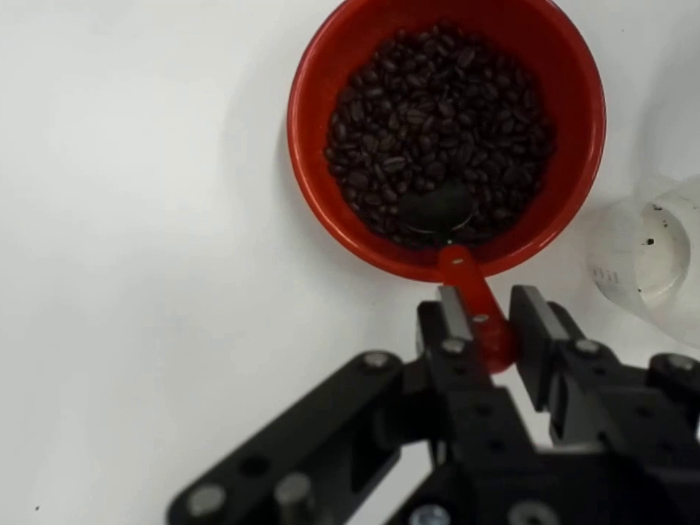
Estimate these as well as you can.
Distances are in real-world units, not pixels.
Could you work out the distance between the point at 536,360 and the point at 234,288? About 0.231 m.
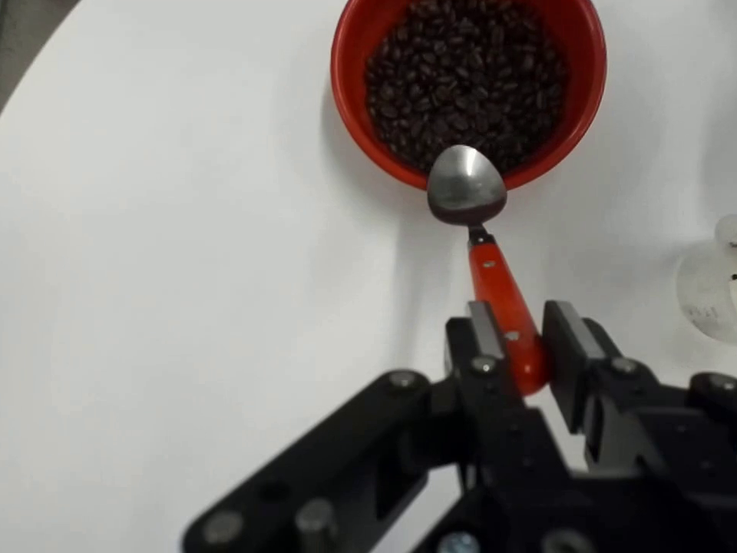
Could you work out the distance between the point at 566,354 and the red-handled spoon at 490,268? About 0.059 m.
